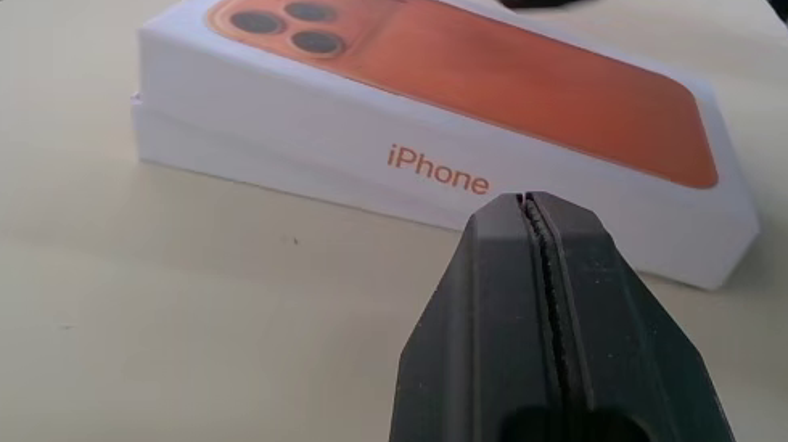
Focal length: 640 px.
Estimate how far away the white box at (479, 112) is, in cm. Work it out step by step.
Physical span ≈ 18.1 cm
Endpoints: (141, 34), (741, 173)
Apparent span = √((741 − 141)² + (173 − 34)²) = 616 px
Depth = focal length × physical span / apparent span = 640 × 18.1 / 616 = 18.8 cm
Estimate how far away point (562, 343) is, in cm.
6.2
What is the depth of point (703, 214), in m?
0.176
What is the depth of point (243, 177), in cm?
20.1
